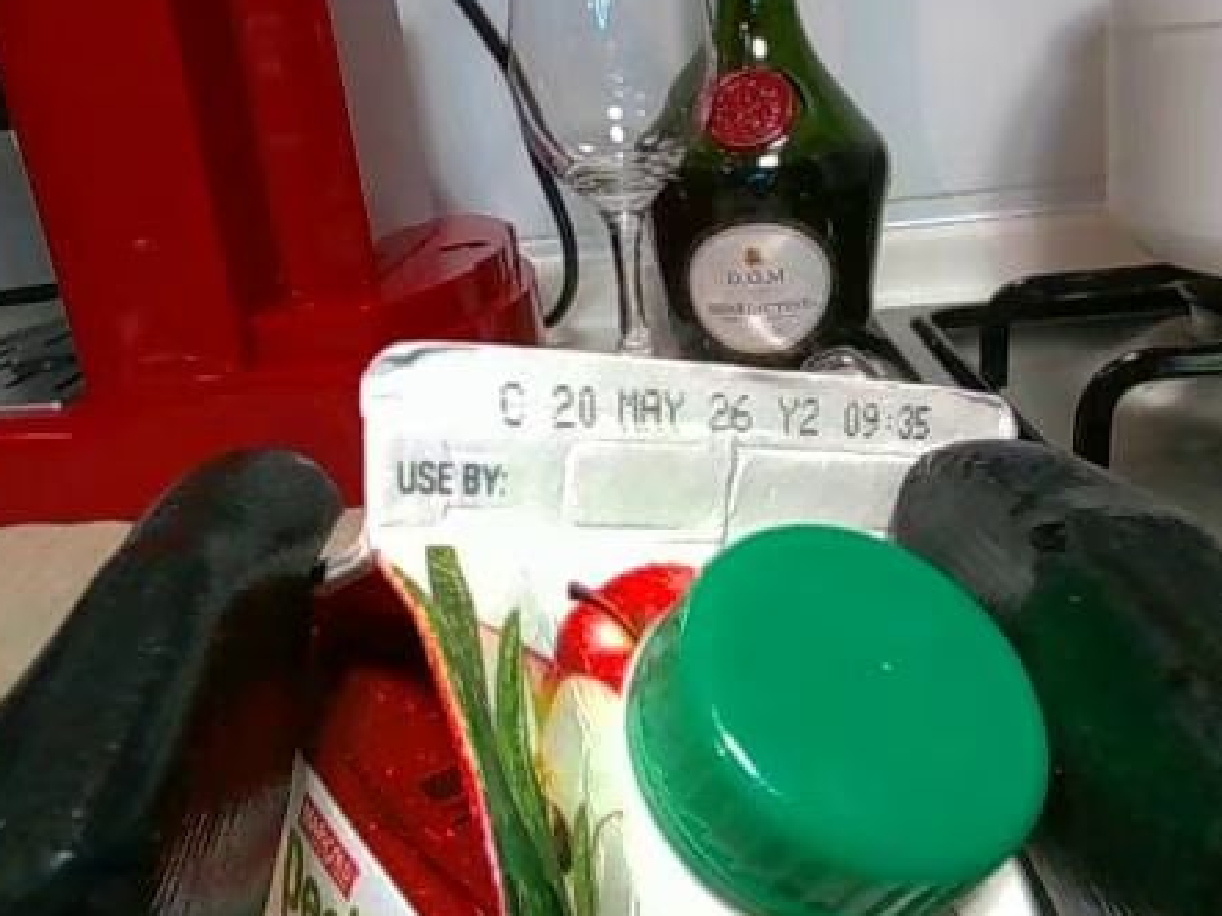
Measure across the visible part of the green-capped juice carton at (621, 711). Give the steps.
Actual size ≈ 5.2 cm
Endpoints: (321, 711), (1038, 711)
Size in pixels = 1038 − 321 = 717 px
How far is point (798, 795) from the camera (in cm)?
6.7
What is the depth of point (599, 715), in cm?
8.1
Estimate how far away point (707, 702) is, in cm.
7.0
